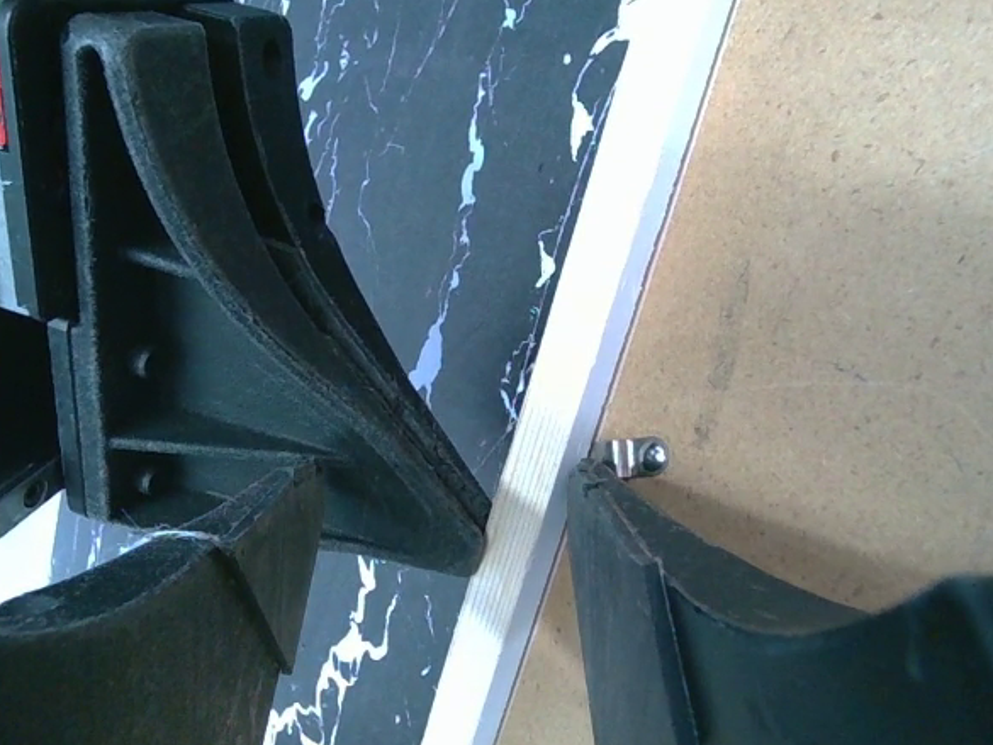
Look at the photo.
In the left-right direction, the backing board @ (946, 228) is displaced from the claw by 77 millimeters to the right.
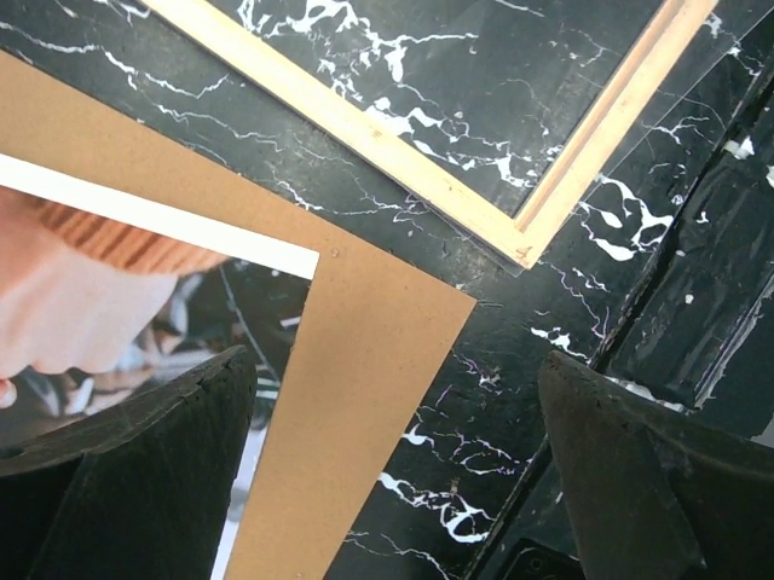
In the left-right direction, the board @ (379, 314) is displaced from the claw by 12 millimeters to the left.
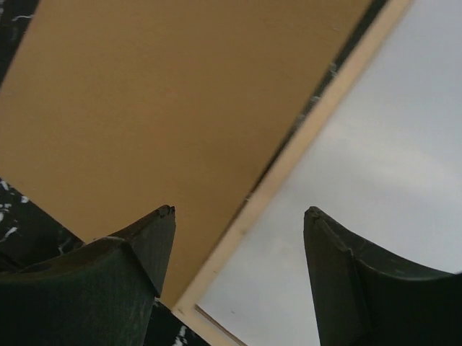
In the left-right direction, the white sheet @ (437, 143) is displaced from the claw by 167 millimeters to the right.
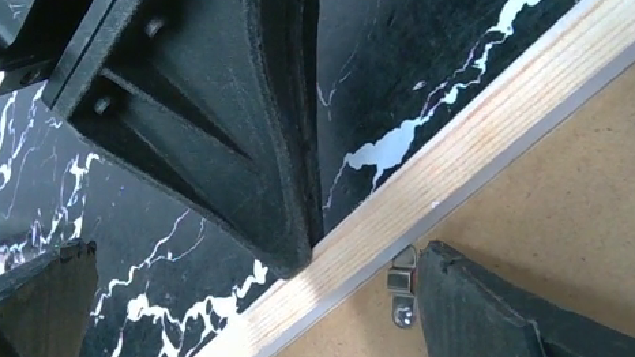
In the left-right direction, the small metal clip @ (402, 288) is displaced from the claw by 40 millimeters to the right.
